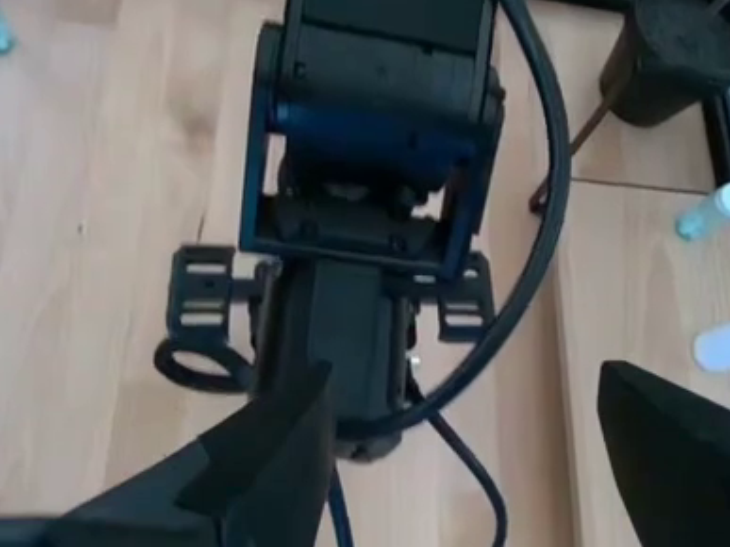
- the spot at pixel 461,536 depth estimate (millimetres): 446
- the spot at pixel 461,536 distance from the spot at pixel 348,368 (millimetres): 301
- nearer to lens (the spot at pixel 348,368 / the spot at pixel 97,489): spot at pixel 348,368
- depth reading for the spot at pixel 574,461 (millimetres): 434
